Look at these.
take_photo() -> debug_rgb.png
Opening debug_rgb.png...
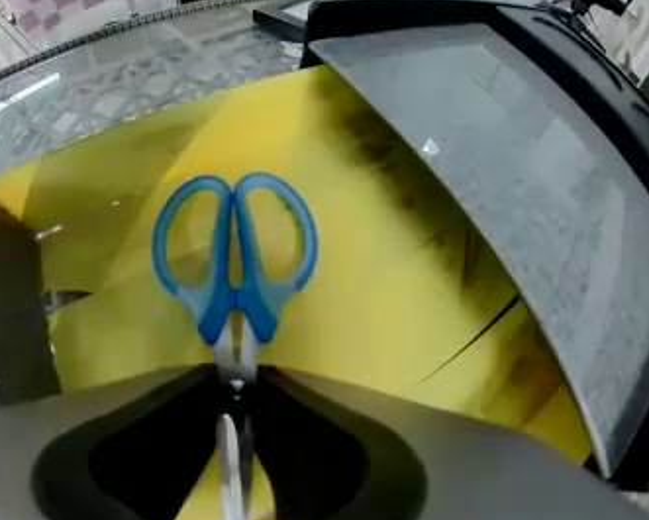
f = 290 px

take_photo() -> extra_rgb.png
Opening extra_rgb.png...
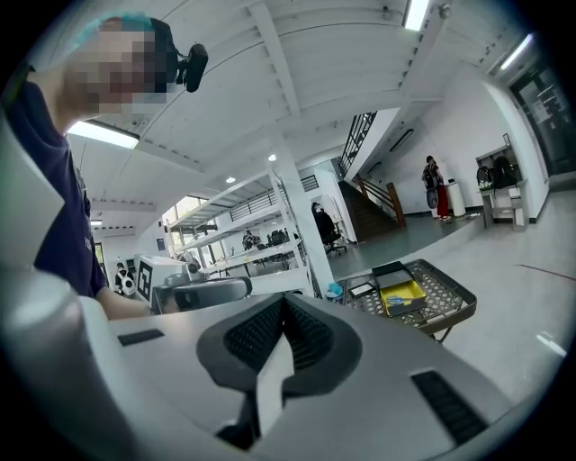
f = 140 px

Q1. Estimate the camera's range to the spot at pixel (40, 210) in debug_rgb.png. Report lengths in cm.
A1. 9.3

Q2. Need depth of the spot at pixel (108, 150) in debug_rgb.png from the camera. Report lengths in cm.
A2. 9.4

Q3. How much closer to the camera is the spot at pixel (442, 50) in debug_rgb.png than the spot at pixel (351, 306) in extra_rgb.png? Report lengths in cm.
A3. 53.3

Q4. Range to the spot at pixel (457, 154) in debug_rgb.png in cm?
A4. 10.0

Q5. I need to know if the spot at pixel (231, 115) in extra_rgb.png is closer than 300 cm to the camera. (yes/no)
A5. yes

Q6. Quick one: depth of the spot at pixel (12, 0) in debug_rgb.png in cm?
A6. 36.1

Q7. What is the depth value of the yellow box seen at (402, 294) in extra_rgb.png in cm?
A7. 53.4

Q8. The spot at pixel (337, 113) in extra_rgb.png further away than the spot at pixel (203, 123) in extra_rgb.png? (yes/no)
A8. yes

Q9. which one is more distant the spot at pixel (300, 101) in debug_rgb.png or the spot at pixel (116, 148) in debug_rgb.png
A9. spot at pixel (300, 101) in debug_rgb.png

